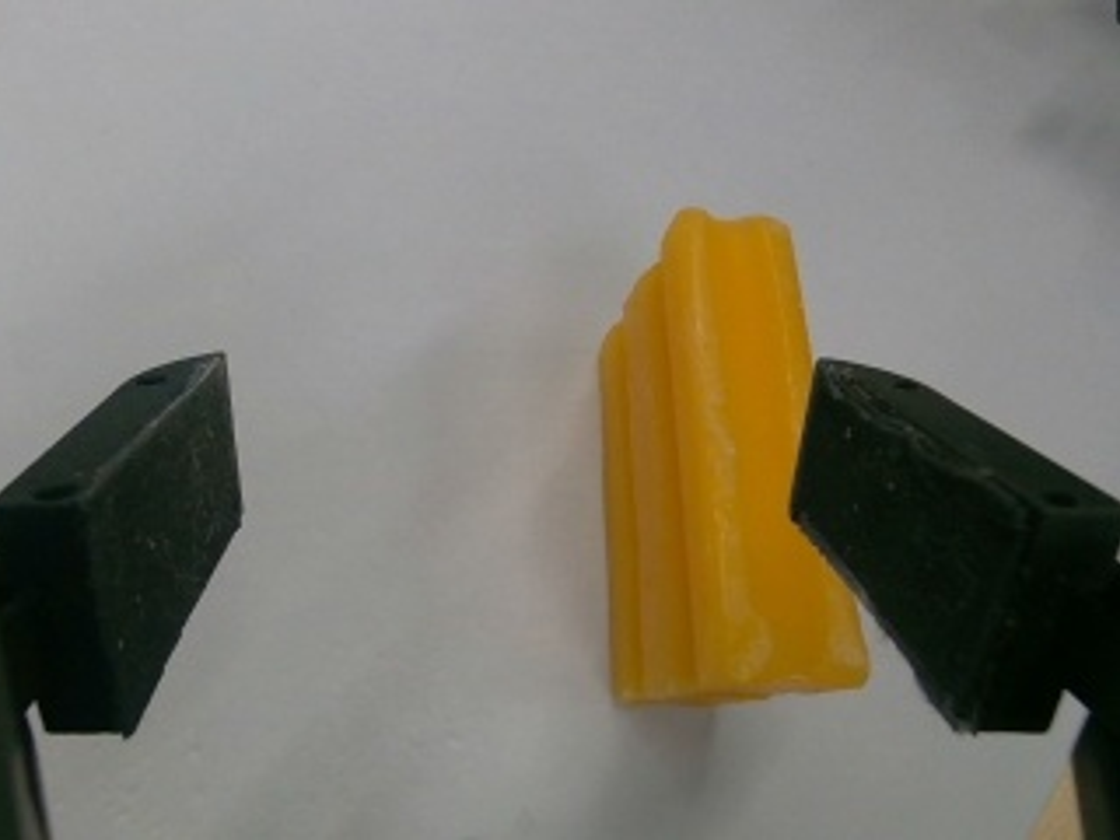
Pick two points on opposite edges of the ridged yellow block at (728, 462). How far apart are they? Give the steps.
True size ≈ 10.6 cm
Edge pixels: (715, 220), (741, 699)
Size in pixels = sqrt((741 - 715)^2 + (699 - 220)^2) = 480 px
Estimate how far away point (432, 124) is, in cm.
27.1
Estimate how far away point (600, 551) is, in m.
0.213
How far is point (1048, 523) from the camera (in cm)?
6.8
